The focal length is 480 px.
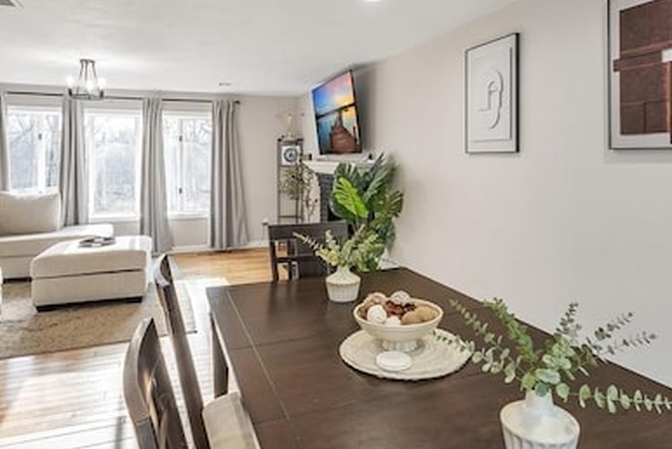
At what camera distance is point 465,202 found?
341 cm

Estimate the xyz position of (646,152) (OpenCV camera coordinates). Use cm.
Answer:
(138, -32, 206)

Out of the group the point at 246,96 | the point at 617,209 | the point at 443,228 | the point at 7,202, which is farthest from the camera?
the point at 246,96

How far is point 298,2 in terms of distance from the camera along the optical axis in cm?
282

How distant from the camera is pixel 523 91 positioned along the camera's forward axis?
275cm

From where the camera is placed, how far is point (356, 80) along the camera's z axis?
4.99 meters

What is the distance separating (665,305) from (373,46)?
286 centimetres

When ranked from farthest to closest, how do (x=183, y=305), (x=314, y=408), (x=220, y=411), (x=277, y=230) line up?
(x=183, y=305), (x=277, y=230), (x=220, y=411), (x=314, y=408)

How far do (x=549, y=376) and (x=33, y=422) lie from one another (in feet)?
9.22

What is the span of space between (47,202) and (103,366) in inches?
131

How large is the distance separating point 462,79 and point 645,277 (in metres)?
1.83

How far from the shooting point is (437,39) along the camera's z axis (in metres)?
3.60

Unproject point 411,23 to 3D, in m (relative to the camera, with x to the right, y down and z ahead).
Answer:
(0.54, -1.43, 3.25)

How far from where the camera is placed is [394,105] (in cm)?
435

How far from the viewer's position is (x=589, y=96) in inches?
91.2

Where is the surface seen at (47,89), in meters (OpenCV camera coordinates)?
(-3.73, -1.78, 6.30)

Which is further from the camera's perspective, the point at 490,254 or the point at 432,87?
the point at 432,87

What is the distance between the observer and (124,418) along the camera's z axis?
110 inches

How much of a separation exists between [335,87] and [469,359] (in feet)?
13.4

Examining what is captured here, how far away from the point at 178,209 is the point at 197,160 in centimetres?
76

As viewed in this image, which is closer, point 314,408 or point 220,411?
point 314,408

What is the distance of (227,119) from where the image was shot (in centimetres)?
702

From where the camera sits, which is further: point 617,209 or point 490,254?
point 490,254
